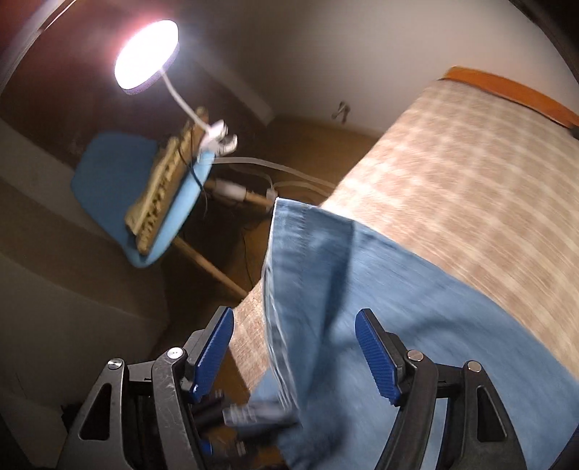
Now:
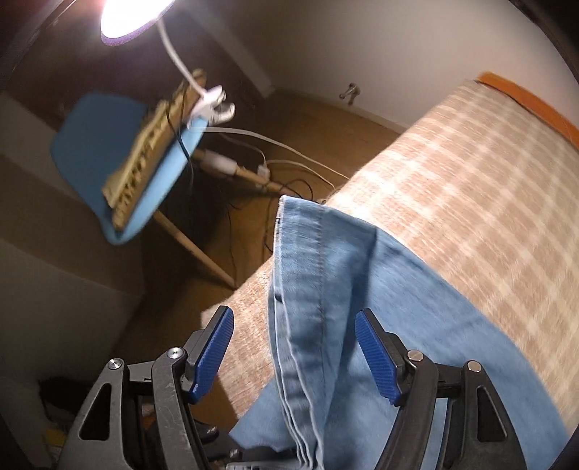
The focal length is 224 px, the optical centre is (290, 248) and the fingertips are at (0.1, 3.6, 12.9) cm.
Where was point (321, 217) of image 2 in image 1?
[305, 212]
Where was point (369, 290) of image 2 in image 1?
[350, 270]
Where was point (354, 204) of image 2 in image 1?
[337, 207]
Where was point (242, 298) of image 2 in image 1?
[246, 304]
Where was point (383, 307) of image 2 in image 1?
[363, 282]
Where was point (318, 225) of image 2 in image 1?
[302, 218]
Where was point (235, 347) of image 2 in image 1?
[242, 349]
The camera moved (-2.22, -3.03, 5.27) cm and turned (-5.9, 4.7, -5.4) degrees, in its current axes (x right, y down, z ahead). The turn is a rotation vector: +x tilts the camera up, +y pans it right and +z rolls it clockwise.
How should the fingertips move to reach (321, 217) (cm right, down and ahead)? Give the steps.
In image 1: (305, 212)
Lens distortion: small
Without the rotation = (305, 212) rotated by (5.9, -4.7, 5.4) degrees = (291, 189)
Shift in x = 291 - 321 = -30 px
Pixels from centre = 291 - 290 = 1 px
Depth = (focal length * move right - pixels from centre * move ahead) / shift = (224 * (-2.22) - 1 * 5.27) / (-30) = (-497.28 - 5.27) / (-30) = -502.55 / (-30) = 16.8 cm
Right of the camera = (x - centre x) * depth / focal length = (321 - 290) * 16.8 / 224 = 2.3 cm
Down from the camera = (y - centre y) * depth / focal length = (217 - 248) * 16.8 / 224 = -2.3 cm
From the fingertips = (right, down, depth) - fingertips = (2.3, -2.3, 16.8) - (0.1, 3.6, 12.9) = (2.2, -5.9, 3.9) cm
Between the fingers? no
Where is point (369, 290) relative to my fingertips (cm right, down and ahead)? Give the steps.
In image 1: (350, 270)
Lens distortion: small
Without the rotation = (350, 270) rotated by (5.9, -4.7, 5.4) degrees = (329, 251)
Shift in x = 329 - 369 = -40 px
Pixels from centre = 329 - 290 = 39 px
Depth = (focal length * move right - pixels from centre * move ahead) / shift = (224 * (-2.22) - 39 * 5.27) / (-40) = (-497.28 - 205.53) / (-40) = -702.81 / (-40) = 17.6 cm
Right of the camera: about 6.5 cm
Down from the camera: about 3.5 cm
From the fingertips = (right, down, depth) - fingertips = (6.5, 3.5, 17.6) - (0.1, 3.6, 12.9) = (6.4, -0.1, 4.7) cm
Between the fingers? no
